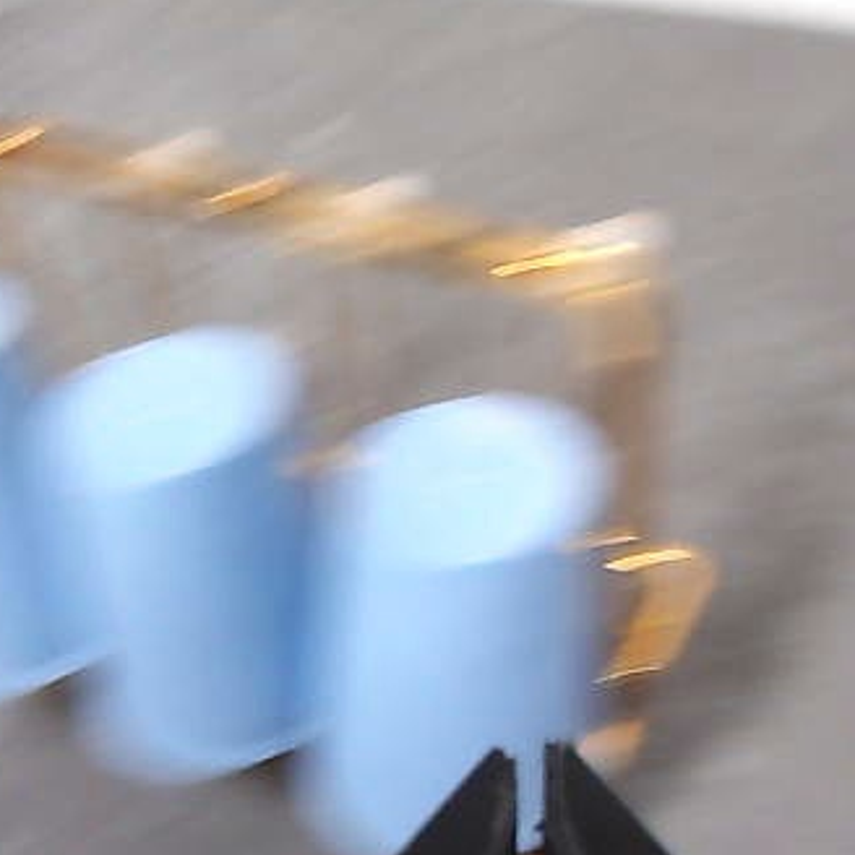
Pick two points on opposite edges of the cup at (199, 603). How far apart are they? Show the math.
True span ≈ 12.7 cm
Edges: (152, 340), (230, 771)
Span in the image = √((230 − 152)² + (771 − 340)²) = 438 px
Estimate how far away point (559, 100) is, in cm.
66.8
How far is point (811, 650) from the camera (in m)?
0.402
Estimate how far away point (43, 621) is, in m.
0.363
